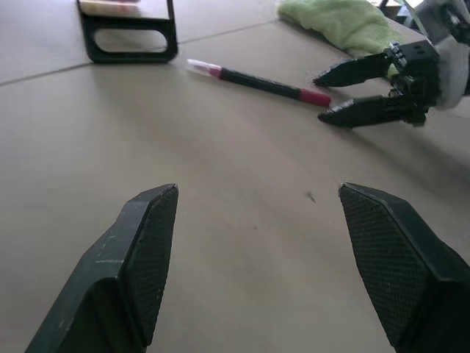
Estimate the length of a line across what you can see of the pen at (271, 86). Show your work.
Physical size ≈ 14.1 cm
Opposite edges: (188, 64), (330, 102)
Size in pixels = √((330 - 188)² + (102 - 64)²) = 147 px
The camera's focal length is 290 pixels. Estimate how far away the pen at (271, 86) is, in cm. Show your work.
Distance from the camera = focal length × physical size / size in pixels = 290 × 14.1 / 147 = 27.8 cm
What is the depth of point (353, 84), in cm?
30.5
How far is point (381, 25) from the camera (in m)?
0.393
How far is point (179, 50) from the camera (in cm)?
28.6
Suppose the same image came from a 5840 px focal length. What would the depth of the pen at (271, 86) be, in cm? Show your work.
Distance from the camera = focal length × physical size / size in pixels = 5840 × 14.1 / 147 = 560.2 cm
